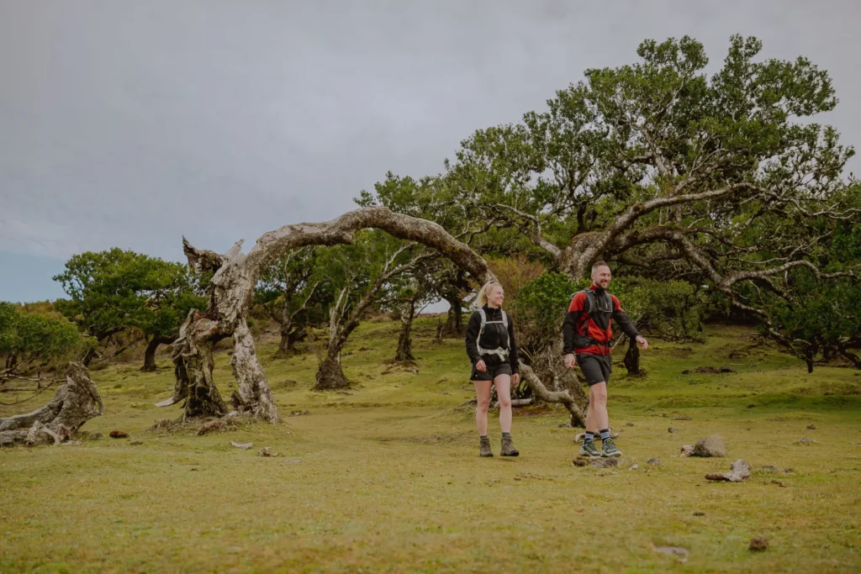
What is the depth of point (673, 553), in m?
3.268
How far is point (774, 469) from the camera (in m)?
6.035
